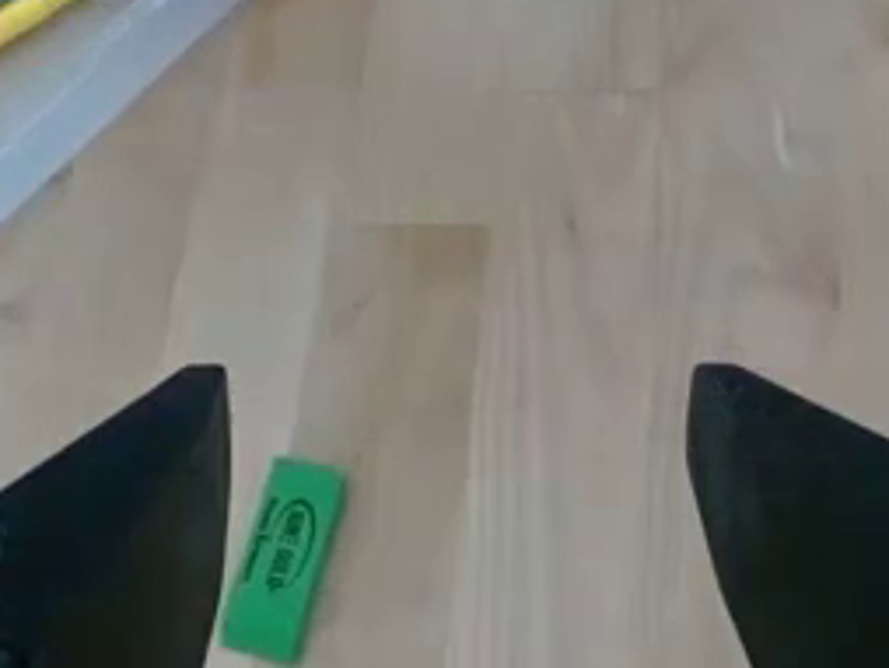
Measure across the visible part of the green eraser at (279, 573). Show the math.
Actual size ~ 4.9 cm
Opposite edges: (256, 654), (311, 462)
Apparent size = sqrt((311 - 256)**2 + (654 - 462)**2) = 200 px
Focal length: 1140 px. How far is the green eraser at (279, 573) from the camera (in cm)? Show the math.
Distance from the camera = focal length * actual size / apparent size = 1140 * 4.9 / 200 = 27.9 cm
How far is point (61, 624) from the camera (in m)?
0.064
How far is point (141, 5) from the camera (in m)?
0.357
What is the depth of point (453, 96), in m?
0.353
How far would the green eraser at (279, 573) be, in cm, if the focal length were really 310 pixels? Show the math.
Distance from the camera = focal length * actual size / apparent size = 310 * 4.9 / 200 = 7.6 cm
